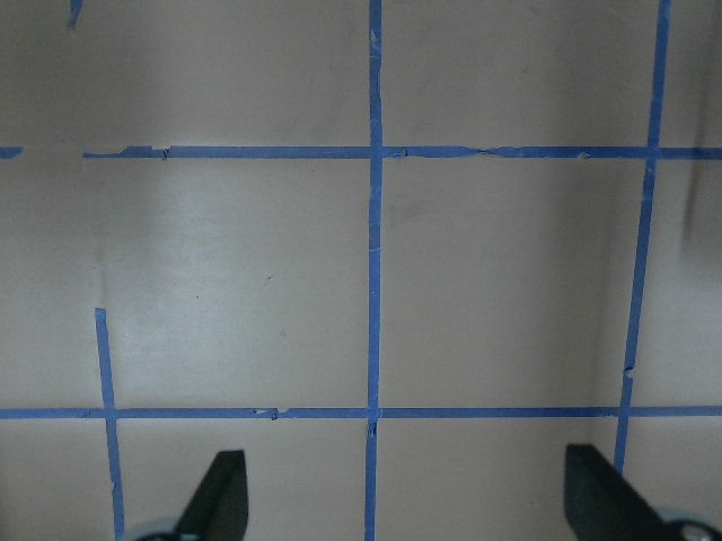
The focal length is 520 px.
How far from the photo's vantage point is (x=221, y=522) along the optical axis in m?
0.121

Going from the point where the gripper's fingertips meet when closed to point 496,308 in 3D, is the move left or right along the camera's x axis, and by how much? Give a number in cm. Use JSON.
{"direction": "right", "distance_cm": 10.7}

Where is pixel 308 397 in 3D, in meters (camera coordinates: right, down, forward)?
(-0.055, 0.122, 0.488)

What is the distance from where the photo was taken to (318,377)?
1.590 ft

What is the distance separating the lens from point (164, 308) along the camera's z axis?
470mm

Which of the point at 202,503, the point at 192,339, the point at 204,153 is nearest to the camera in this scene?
the point at 202,503

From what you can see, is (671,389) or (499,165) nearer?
(499,165)

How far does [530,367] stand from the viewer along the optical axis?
48.6 centimetres

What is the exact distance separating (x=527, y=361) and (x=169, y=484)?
36.1cm

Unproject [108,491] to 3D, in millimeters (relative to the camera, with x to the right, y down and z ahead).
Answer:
(-251, 219, 504)

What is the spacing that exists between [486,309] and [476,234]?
6.9cm

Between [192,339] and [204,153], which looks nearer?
[204,153]

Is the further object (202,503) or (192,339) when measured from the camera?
(192,339)

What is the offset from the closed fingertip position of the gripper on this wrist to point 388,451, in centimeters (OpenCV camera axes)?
(0.9, 11.7, 34.0)

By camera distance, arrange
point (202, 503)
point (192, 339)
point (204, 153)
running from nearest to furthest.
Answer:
point (202, 503)
point (204, 153)
point (192, 339)

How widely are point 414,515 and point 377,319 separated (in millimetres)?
204

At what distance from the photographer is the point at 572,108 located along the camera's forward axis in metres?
0.443

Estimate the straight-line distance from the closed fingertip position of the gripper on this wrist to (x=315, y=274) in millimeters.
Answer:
317

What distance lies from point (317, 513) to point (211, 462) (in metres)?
0.115

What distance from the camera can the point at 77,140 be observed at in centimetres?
44.1

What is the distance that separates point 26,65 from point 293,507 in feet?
1.515

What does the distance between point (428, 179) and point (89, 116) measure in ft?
0.956

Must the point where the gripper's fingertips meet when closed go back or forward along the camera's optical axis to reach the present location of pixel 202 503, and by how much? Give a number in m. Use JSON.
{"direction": "back", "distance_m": 0.042}

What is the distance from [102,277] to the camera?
0.464m

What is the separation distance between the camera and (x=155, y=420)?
1.609 ft

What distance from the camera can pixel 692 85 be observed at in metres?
0.441

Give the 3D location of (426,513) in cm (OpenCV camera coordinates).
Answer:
(5.8, 24.3, 51.3)
